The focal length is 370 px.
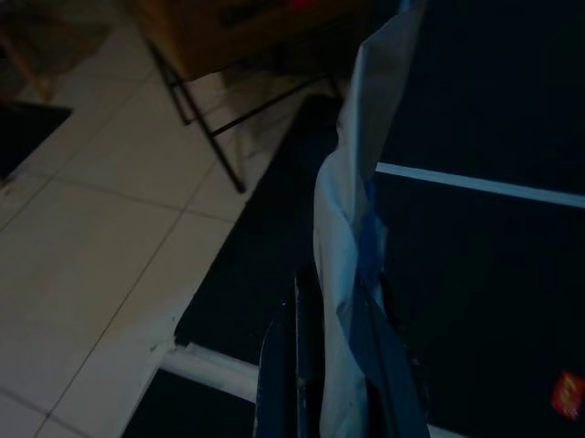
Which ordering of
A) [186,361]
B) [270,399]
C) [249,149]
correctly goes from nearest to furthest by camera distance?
[270,399] → [186,361] → [249,149]

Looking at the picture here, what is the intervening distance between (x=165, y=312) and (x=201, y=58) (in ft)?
1.934

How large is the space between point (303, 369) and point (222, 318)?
0.843 m

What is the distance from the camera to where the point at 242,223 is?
3.355ft

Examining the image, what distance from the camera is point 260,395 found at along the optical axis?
0.220 ft

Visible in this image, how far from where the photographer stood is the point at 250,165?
1.161 meters

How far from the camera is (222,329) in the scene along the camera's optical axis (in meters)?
0.851

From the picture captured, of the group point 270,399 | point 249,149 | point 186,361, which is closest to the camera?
point 270,399

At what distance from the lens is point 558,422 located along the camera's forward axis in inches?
25.57

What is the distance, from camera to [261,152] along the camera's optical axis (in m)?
1.188

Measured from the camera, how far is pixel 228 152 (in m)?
1.213

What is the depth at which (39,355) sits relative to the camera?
909 mm

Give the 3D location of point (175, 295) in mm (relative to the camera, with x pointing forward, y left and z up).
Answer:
(930, 298, -205)

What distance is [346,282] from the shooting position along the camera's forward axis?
0.072m

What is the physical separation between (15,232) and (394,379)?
1.410 metres

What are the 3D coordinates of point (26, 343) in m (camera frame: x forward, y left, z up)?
(0.931, 0.673, -0.327)

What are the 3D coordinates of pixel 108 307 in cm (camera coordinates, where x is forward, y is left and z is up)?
(94.3, 47.3, -23.9)

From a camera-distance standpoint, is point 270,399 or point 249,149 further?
point 249,149

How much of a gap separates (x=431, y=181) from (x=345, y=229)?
999mm

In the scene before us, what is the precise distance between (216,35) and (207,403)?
740 mm

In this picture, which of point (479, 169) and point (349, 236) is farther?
point (479, 169)

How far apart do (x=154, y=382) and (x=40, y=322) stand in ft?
1.261

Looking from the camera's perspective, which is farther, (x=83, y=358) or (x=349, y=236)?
(x=83, y=358)
